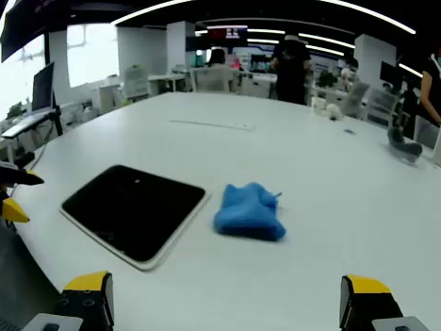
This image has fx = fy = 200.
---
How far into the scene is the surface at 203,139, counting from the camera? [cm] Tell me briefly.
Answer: Its depth is about 51.5 cm.
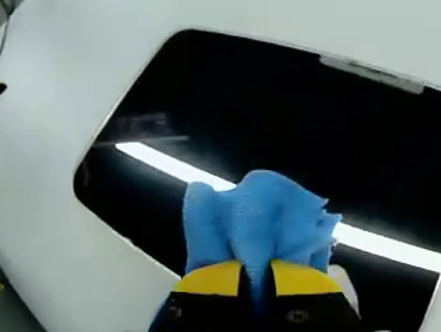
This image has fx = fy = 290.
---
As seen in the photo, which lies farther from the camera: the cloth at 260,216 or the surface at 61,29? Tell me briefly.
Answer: It's the surface at 61,29.
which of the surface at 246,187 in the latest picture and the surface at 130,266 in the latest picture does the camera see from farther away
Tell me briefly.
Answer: The surface at 130,266 in the latest picture sits farther back.
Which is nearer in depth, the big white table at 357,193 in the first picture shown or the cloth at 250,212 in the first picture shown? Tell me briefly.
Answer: The cloth is closest.
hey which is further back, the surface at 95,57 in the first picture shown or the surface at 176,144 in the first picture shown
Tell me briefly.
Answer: The surface at 95,57 in the first picture shown is further away.
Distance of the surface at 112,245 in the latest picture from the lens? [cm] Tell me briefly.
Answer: 16.6 cm from the camera.
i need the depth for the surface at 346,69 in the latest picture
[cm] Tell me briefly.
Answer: It's about 16.2 cm away.
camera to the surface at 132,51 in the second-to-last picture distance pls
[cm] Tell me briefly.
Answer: Estimated at 483.4 cm.
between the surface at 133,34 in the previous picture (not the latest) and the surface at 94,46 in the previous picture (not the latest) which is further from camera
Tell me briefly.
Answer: It would be the surface at 133,34 in the previous picture (not the latest).
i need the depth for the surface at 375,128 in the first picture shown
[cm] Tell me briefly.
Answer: 82.9 cm from the camera.
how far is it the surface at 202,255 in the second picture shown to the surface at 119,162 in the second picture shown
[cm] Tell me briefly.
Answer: It comes to 9.5 cm.
